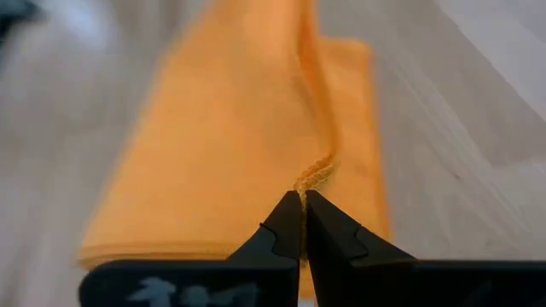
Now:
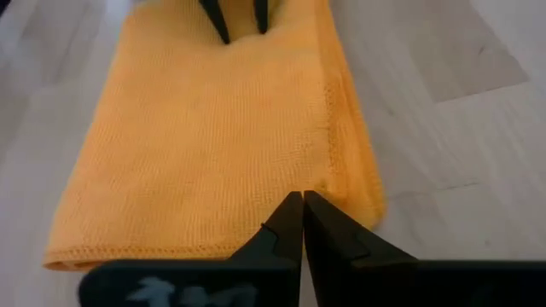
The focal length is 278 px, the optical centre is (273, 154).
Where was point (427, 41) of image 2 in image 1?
[471, 106]
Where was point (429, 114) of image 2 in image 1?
[489, 177]
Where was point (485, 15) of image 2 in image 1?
[514, 85]
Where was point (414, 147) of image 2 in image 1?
[483, 209]
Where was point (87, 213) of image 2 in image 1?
hidden
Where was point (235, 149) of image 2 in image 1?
hidden
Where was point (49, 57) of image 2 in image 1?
[75, 99]
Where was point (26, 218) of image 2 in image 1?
hidden
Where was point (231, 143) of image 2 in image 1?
hidden
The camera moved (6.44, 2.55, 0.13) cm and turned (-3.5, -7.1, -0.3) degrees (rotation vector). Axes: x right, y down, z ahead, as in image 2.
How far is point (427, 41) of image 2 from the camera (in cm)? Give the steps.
Match in image 1: (471, 106)
Lens distortion: small
With the camera's turn undone = (471, 106) rotated by (3.5, 7.1, 0.3) degrees = (532, 83)
Shift in x = 532 - 427 = 105 px
Pixels from centre = 532 - 273 = 259 px
Depth = (focal length * move right - pixels from centre * move ahead) / shift = (278 * 6.44 - 259 * 0.13) / 105 = (1790.32 - 33.67) / 105 = 1756.65 / 105 = 16.7 cm
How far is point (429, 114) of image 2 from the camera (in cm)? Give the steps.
Match in image 1: (489, 177)
Lens distortion: small
With the camera's turn undone = (489, 177) rotated by (3.5, 7.1, 0.3) degrees = (549, 163)
Shift in x = 549 - 429 = 120 px
Pixels from centre = 549 - 273 = 276 px
Depth = (focal length * move right - pixels from centre * move ahead) / shift = (278 * 6.44 - 276 * 0.13) / 120 = (1790.32 - 35.88) / 120 = 1754.44 / 120 = 14.6 cm
